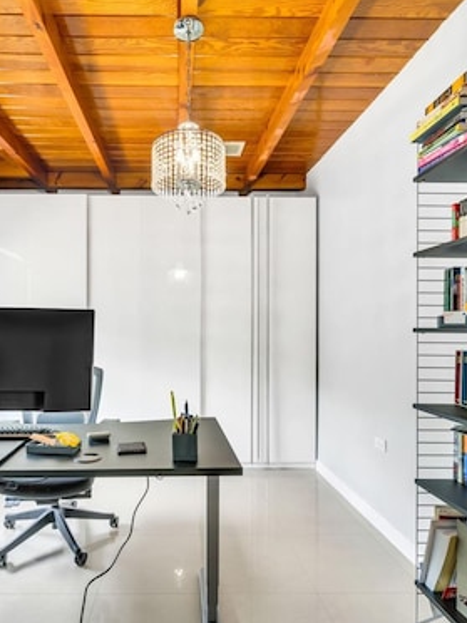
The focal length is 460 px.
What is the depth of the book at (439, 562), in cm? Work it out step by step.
Edges: (448, 519), (434, 593)
Real size: about 30.2 cm
Size in the image = sqrt((448 - 434)^2 + (593 - 519)^2) = 75 px
Depth = focal length * real size / size in the image = 460 * 30.2 / 75 = 185.2 cm
